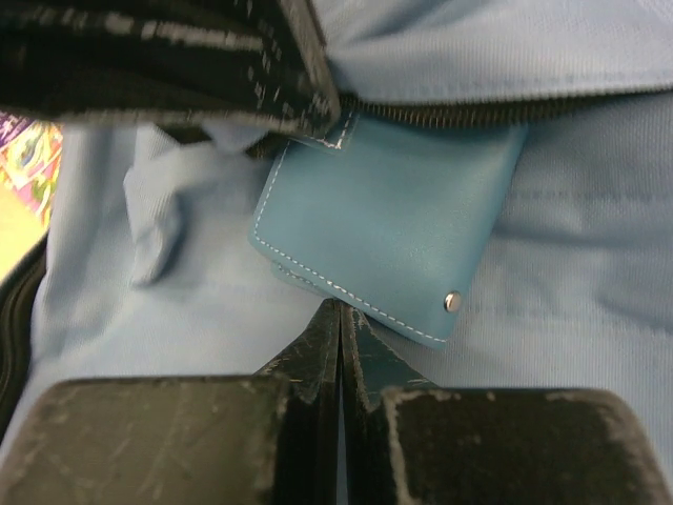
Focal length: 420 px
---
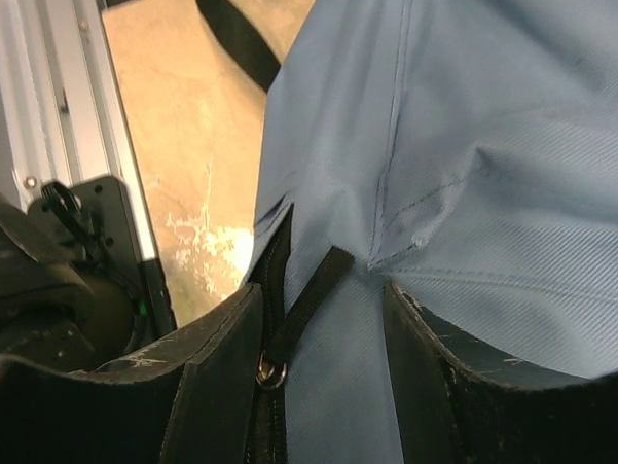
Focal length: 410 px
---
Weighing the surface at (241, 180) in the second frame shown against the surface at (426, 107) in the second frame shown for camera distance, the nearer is the surface at (426, 107) in the second frame shown.
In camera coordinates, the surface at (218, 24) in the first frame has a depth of 0.080 m.
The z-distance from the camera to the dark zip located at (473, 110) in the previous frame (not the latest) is 0.102 m.
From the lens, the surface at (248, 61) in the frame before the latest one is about 0.090 m away.
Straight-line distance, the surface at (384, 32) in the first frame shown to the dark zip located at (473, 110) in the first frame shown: 0.031 m.
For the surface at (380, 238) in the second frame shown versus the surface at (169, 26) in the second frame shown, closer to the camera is the surface at (380, 238) in the second frame shown.
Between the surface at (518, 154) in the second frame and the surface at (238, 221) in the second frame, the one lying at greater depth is the surface at (238, 221) in the second frame.
